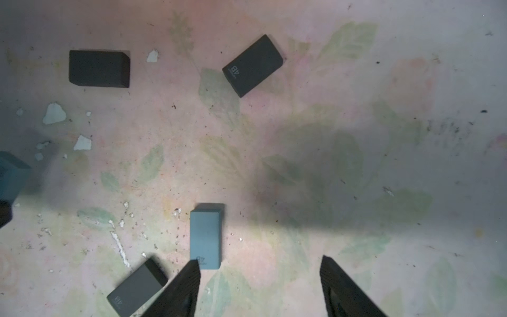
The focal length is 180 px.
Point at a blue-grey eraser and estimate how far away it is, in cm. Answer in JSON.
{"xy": [205, 218], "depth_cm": 14.6}
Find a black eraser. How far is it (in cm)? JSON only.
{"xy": [259, 61], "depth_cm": 14.4}
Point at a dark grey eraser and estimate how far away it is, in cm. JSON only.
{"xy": [146, 281], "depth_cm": 15.0}
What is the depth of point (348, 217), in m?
0.153
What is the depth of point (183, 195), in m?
0.156
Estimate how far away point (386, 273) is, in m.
0.153
